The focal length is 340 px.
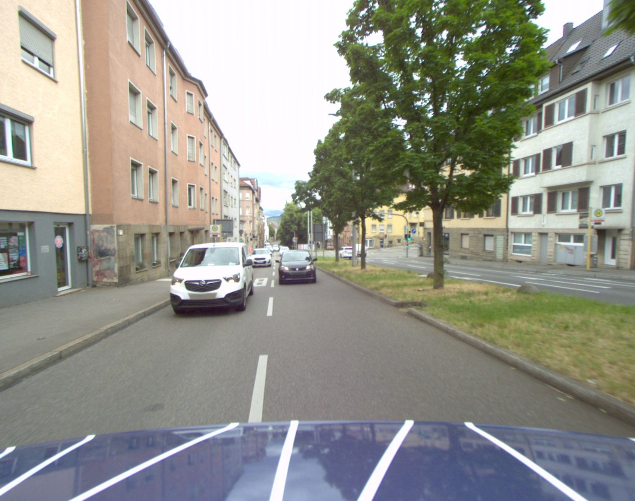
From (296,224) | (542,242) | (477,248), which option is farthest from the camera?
(296,224)

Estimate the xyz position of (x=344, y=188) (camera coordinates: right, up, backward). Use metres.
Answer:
(1.26, 3.20, -17.84)

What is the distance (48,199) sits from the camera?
9.33 m

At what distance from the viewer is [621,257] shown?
797 inches

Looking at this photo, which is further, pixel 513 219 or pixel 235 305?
pixel 513 219

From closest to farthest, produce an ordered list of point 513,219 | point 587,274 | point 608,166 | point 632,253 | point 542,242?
point 587,274 < point 632,253 < point 608,166 < point 542,242 < point 513,219

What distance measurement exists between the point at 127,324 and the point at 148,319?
2.98 ft

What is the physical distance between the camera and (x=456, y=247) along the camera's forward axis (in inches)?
1487

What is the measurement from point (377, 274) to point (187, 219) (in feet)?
40.2

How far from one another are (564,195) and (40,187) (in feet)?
94.6

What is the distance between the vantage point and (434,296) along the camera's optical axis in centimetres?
968

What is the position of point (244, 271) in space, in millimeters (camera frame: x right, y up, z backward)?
(-2042, -584, -9093)

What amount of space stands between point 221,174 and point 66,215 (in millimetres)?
24850

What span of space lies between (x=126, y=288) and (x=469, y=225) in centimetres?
3231

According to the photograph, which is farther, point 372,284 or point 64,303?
point 372,284

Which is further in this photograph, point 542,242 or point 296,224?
point 296,224

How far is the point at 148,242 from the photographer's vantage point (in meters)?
14.5

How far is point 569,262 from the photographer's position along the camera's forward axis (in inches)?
932

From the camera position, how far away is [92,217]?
11.3m

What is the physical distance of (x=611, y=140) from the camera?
2169cm

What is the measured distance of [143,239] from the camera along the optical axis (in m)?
14.1

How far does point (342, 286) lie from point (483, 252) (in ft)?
78.6

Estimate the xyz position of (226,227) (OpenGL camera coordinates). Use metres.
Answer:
(-8.13, 2.02, -29.20)
